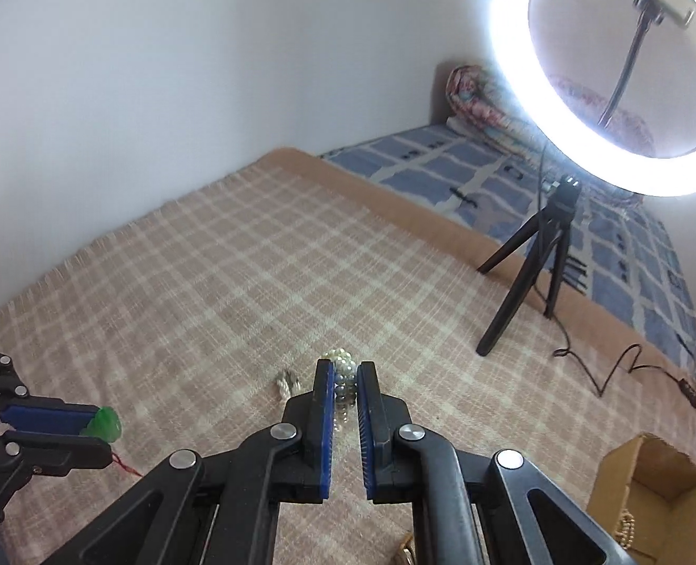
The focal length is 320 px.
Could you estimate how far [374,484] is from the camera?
0.216 feet

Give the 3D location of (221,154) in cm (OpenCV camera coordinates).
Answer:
(-21.5, -22.0, 49.6)

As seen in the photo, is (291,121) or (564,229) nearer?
(564,229)

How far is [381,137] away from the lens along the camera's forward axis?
0.83m

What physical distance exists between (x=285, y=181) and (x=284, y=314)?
287 mm

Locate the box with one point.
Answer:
(653, 492)

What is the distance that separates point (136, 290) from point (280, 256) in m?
0.18

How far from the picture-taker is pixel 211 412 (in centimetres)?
24.2

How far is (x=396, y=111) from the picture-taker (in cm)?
82.7

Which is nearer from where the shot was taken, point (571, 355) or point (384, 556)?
point (384, 556)

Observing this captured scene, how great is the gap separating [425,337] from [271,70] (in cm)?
49.8

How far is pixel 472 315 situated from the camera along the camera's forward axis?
356 mm

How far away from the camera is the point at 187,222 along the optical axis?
1.381 ft

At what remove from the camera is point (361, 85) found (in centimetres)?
66.0

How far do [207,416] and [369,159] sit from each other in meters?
0.61

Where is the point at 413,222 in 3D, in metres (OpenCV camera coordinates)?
(0.098, -0.090, 0.476)

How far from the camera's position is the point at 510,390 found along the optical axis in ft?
0.94

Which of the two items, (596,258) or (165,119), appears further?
(596,258)
